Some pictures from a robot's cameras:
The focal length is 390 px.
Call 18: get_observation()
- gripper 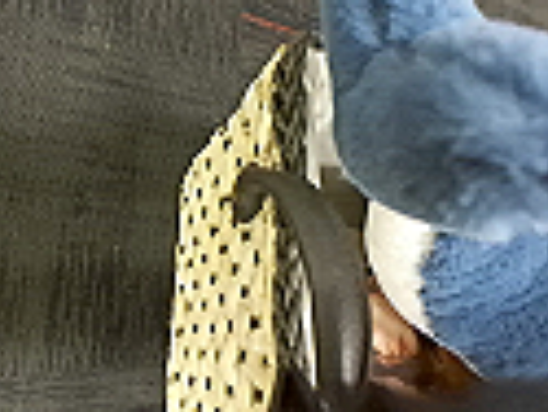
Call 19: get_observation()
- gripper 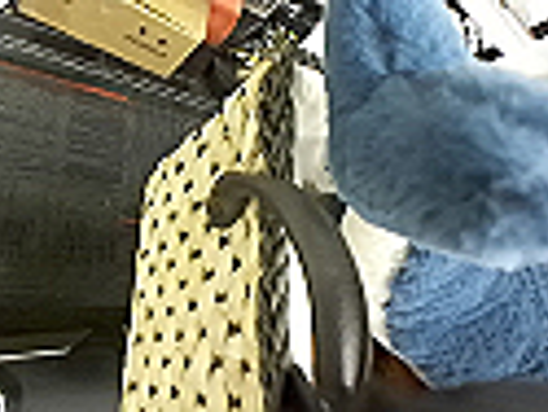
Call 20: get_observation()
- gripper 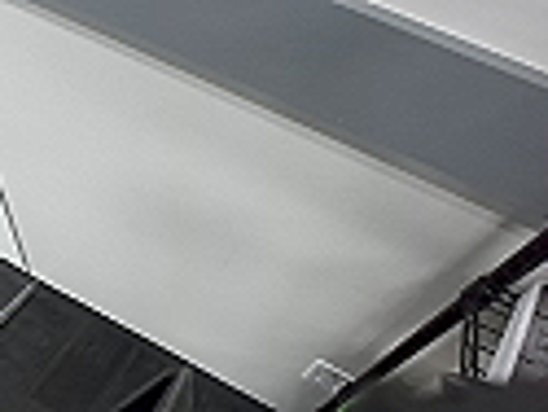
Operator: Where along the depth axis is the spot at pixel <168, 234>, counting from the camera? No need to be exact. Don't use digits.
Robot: Seventy-nine centimetres.
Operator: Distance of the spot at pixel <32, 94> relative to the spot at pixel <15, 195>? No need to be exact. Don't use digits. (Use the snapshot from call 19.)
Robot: Twenty-three centimetres.
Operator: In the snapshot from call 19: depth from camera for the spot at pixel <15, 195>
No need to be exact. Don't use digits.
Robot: Seventy-seven centimetres.
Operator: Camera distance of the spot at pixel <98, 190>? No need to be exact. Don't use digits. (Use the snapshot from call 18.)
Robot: Fifty-one centimetres.
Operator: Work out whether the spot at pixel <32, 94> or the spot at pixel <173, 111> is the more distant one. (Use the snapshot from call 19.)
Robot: The spot at pixel <173, 111>.
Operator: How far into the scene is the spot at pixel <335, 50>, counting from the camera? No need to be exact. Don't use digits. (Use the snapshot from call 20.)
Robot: Forty-one centimetres.
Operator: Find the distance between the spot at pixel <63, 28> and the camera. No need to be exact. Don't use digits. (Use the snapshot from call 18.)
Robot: Fifty-one centimetres.
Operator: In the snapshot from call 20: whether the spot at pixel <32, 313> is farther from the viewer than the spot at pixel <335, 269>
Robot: Yes.
